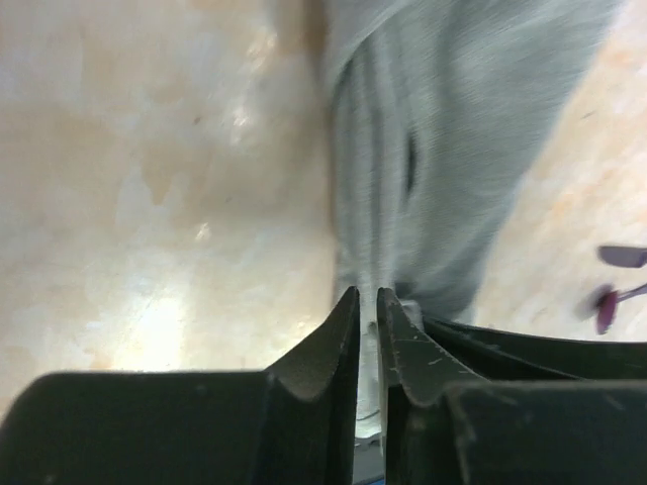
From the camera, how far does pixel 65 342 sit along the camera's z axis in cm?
14.8

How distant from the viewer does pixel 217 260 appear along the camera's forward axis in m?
0.16

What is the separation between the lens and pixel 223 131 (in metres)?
0.14

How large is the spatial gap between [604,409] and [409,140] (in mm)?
133

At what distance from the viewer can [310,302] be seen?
0.20 metres

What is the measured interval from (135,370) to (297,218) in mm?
82

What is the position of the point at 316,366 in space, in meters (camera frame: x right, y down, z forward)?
(-0.001, 0.024, 0.086)

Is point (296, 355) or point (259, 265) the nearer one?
point (296, 355)

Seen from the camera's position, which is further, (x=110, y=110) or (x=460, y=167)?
(x=460, y=167)

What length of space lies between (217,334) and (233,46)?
0.353ft

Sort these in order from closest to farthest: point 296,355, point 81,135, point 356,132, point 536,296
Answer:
point 296,355 < point 81,135 < point 356,132 < point 536,296

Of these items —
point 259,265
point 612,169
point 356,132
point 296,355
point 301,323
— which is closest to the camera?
point 296,355

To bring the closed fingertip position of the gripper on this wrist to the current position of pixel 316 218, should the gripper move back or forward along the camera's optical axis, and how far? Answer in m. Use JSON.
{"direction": "forward", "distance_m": 0.025}

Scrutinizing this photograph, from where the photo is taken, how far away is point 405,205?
0.17 m

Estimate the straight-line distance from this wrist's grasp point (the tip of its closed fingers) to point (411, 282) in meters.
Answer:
0.06

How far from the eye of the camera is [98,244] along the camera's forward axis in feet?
0.45

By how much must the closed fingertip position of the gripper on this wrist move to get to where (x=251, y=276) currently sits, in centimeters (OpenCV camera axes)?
(-4.3, -0.6, 2.4)

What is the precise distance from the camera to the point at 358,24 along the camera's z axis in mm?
124

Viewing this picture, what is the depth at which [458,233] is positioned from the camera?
0.18m

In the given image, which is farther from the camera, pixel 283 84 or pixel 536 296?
pixel 536 296

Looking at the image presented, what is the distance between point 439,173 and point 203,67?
0.291 ft

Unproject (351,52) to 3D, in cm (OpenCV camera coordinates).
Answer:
(0.8, -5.7, 13.0)

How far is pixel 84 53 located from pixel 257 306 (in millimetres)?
106

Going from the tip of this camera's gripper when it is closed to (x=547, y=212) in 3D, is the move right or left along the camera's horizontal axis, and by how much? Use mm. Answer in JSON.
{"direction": "right", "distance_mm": 126}

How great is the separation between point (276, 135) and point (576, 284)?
31.6 cm

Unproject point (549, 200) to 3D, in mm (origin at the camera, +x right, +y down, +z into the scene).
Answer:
(140, -26, 257)

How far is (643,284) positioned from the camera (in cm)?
45.2
